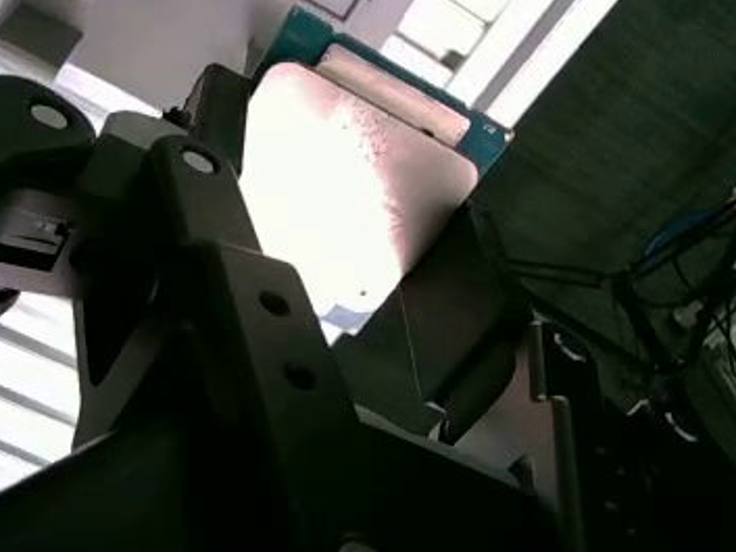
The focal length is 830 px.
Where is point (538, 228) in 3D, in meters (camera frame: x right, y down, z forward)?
(0.281, -0.082, 1.408)

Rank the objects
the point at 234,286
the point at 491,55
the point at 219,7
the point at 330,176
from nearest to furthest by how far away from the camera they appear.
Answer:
1. the point at 234,286
2. the point at 330,176
3. the point at 219,7
4. the point at 491,55

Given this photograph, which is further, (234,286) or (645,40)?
(645,40)

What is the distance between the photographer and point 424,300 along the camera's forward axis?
0.504 feet

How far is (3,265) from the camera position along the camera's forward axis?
0.102 meters

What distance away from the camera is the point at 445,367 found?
0.139 meters

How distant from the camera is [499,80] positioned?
352 mm

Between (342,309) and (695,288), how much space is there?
52.70 inches

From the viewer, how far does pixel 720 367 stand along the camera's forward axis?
1.180 m

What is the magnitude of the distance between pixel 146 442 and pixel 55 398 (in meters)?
0.399

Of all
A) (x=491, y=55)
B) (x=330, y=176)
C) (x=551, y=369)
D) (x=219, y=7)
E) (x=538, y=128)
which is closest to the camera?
(x=551, y=369)

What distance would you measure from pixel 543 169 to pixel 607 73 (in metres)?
0.178

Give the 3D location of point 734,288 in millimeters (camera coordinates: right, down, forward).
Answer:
(560, 17, 1328)

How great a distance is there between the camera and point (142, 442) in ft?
0.251

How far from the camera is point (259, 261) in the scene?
9.4cm

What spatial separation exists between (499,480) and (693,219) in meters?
1.316

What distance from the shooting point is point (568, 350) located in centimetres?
12.2

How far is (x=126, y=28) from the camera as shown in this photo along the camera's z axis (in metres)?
0.320

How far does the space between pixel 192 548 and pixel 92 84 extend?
1.009ft

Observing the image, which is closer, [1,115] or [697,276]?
[1,115]

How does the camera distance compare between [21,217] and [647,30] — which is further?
[647,30]

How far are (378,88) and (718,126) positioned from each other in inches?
51.39

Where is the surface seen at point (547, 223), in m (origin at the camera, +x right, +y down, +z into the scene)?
(0.294, -0.088, 1.404)
